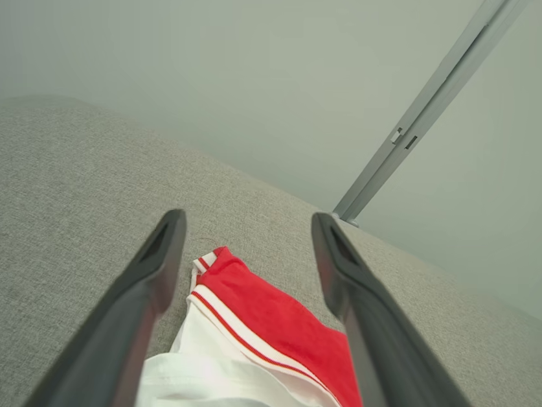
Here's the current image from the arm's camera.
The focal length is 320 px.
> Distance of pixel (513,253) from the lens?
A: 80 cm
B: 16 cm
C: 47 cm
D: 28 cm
A
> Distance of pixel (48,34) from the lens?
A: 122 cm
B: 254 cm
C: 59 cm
C
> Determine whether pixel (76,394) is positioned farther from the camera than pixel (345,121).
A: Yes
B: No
B
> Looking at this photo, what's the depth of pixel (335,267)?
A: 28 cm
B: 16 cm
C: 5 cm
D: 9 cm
D
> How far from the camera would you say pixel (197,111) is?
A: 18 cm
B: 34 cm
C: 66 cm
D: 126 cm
C
